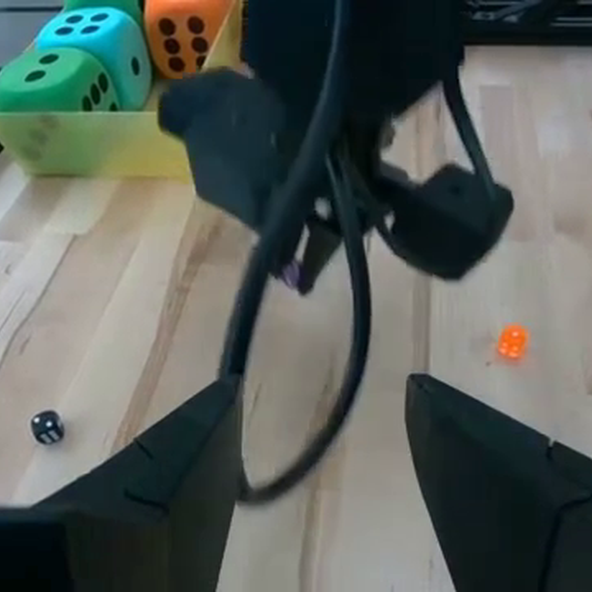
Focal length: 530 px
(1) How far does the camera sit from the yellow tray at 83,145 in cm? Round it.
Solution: 44 cm
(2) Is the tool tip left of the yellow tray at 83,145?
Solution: No
